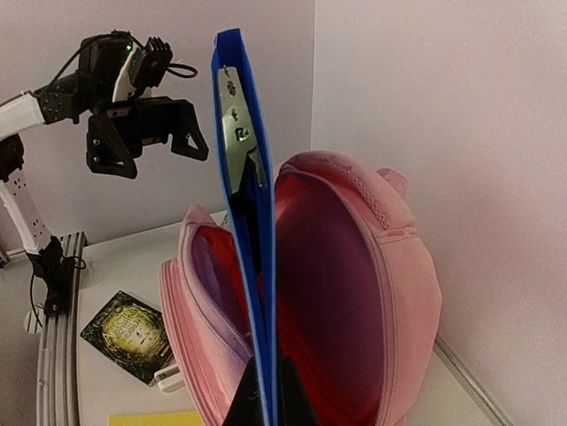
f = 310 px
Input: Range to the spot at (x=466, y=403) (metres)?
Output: ~0.426 m.
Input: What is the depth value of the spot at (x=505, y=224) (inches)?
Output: ~15.4 in.
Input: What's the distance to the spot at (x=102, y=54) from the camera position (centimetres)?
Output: ~30.3 cm.
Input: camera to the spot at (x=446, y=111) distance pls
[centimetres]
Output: ~45.0 cm.
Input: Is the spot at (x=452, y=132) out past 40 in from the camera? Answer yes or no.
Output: No.
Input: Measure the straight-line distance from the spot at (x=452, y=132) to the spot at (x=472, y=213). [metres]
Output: ~0.143 m.
